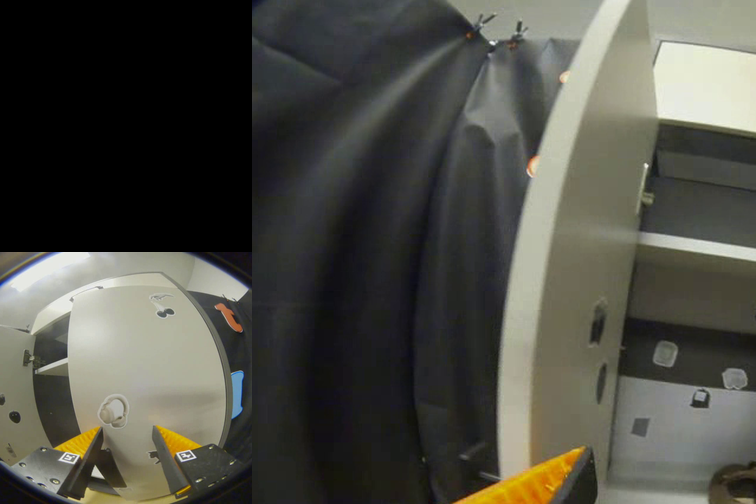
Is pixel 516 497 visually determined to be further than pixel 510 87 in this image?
No

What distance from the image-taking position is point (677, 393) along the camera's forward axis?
1.838 feet

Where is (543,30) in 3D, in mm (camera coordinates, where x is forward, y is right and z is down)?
(880, 21, -667)

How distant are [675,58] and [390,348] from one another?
2.208ft

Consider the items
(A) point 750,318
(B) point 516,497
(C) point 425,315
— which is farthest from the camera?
(C) point 425,315

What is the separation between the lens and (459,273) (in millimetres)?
724

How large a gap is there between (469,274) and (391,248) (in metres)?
0.160

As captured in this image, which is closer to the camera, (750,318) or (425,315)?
(750,318)

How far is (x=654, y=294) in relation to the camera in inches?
23.54

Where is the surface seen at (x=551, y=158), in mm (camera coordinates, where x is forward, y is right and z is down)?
(161, 18, -46)

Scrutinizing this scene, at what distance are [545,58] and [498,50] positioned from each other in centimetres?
15.2

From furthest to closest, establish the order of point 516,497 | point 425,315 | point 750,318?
point 425,315
point 750,318
point 516,497

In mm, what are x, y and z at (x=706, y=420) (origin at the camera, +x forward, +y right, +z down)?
(528, 327, 341)

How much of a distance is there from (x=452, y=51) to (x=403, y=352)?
2.285 ft

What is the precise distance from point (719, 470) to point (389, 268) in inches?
27.14

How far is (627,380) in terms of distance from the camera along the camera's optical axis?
0.603m

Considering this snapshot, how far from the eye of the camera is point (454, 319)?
71.1 centimetres

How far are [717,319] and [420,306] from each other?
54.1 cm

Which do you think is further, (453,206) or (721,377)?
(453,206)

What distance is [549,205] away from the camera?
0.515ft

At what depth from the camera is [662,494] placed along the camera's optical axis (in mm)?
458

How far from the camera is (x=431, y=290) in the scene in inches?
28.13

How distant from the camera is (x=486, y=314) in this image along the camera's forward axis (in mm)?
713
